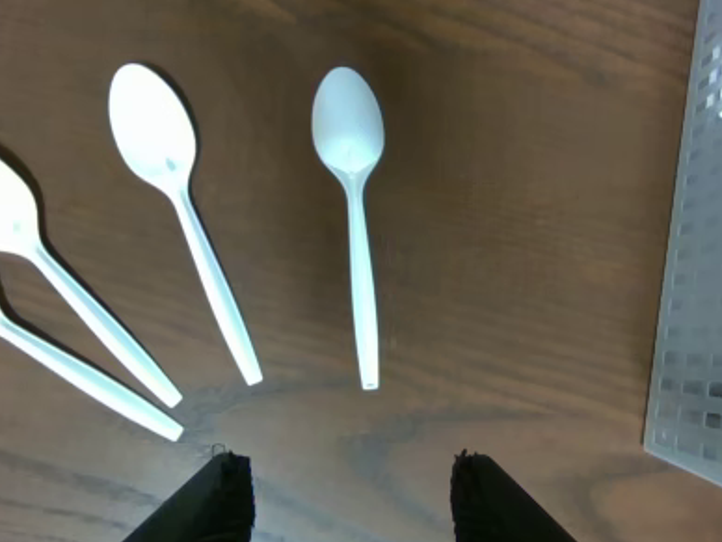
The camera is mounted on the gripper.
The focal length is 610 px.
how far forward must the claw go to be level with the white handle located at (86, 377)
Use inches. 6.7 in
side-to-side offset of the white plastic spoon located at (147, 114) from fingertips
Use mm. 100 mm to the left
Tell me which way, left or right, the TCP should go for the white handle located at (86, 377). Left
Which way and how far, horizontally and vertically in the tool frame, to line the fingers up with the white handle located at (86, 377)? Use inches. 4.9 in to the left; 4.0 in down
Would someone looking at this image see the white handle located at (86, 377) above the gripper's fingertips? Yes
